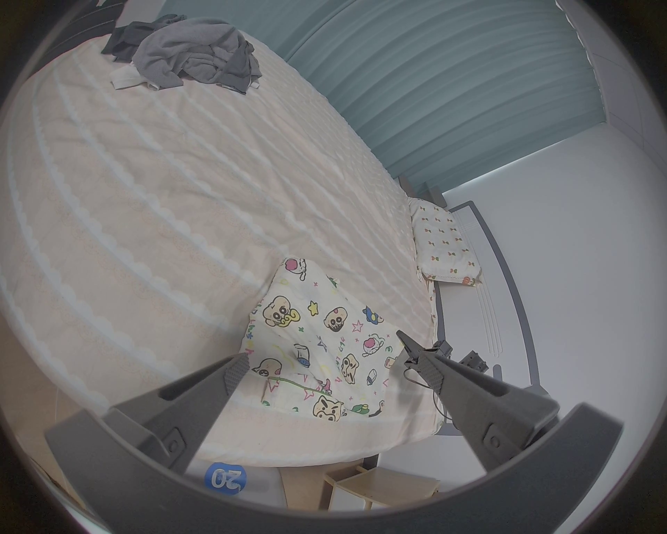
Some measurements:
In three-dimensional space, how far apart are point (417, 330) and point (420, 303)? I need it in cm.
15.2

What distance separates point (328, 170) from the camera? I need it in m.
0.519

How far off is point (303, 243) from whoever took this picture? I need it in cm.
34.7

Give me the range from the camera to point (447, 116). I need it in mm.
950

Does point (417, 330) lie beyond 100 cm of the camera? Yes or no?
No.

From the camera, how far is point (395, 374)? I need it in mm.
435

